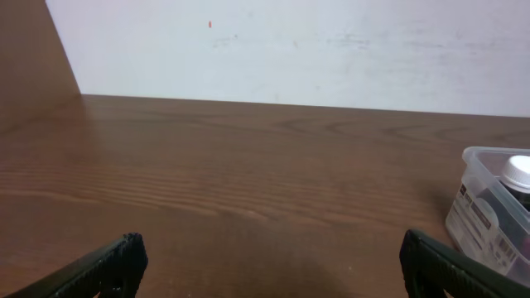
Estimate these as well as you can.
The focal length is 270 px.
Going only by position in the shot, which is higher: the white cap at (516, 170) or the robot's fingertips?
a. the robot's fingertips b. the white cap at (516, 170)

b. the white cap at (516, 170)

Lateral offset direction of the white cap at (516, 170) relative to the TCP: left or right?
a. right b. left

a. right

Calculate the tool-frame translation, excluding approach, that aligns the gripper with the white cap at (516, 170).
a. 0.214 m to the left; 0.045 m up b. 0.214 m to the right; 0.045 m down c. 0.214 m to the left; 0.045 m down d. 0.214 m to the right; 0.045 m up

b. 0.214 m to the right; 0.045 m down

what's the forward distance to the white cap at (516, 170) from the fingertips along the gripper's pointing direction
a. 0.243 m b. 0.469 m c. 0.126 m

c. 0.126 m

